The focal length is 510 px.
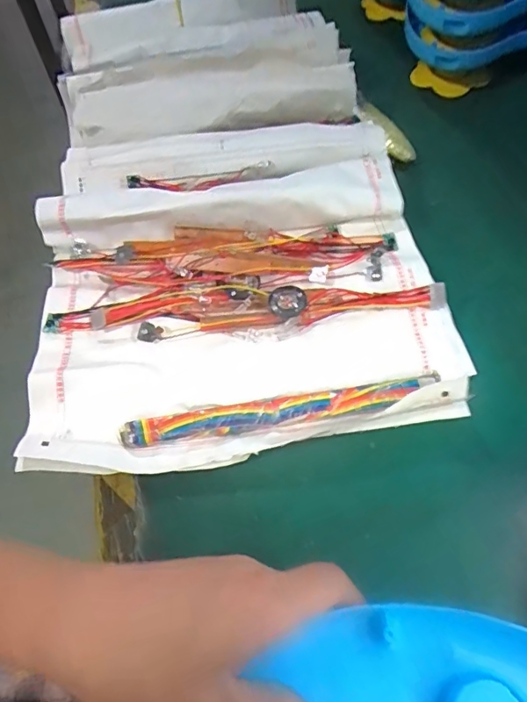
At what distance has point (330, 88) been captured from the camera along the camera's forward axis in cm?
45.5

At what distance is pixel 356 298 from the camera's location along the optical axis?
356 mm

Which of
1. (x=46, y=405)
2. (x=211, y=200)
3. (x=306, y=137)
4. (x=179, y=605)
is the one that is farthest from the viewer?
(x=306, y=137)

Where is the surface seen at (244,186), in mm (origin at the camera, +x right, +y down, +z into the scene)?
(-15, -132, 405)

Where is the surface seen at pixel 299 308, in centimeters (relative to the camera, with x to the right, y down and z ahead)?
(2.6, -3.0, 35.7)

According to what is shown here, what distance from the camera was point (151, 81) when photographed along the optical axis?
1.606ft

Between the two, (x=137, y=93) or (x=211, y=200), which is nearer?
(x=211, y=200)

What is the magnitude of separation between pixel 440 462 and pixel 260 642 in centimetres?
16.4

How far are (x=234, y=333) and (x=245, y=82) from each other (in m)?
0.25

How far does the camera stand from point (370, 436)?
0.33 m

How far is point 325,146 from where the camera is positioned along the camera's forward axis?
43.4 cm

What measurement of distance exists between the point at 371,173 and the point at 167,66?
23.5cm

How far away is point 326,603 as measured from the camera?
22.9 centimetres

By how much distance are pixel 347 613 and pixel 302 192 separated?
29.8 centimetres

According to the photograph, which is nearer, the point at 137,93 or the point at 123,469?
the point at 123,469

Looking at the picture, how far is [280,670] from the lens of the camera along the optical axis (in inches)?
8.96

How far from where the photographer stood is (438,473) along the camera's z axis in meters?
0.32

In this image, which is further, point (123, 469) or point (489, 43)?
point (489, 43)

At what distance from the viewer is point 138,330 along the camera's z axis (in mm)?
366

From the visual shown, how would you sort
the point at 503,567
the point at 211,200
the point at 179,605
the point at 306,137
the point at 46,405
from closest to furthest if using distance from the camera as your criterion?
the point at 179,605 → the point at 503,567 → the point at 46,405 → the point at 211,200 → the point at 306,137

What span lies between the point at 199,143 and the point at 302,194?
0.12 m

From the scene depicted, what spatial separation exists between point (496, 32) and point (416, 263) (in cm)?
25.6

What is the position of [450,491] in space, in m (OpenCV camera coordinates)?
(0.115, 0.087, 0.311)
